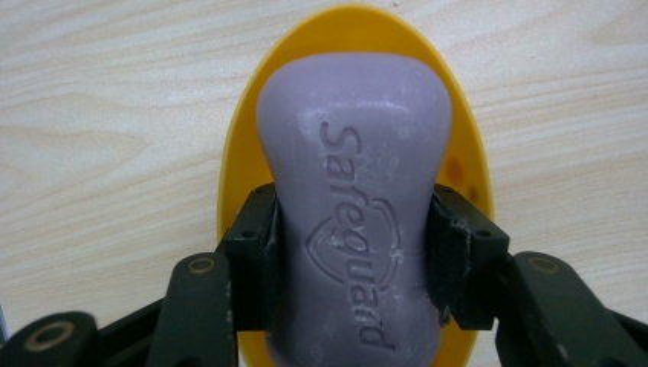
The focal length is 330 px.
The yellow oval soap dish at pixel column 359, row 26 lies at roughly 3.5 inches from the camera.
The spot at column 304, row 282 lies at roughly 3.2 inches from the camera.
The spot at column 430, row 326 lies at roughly 3.4 inches from the camera.
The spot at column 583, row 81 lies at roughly 5.7 inches from the camera.
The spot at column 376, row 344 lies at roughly 3.2 inches from the camera.
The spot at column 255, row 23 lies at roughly 5.8 inches from the camera.
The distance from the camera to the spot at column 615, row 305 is 5.9 inches.
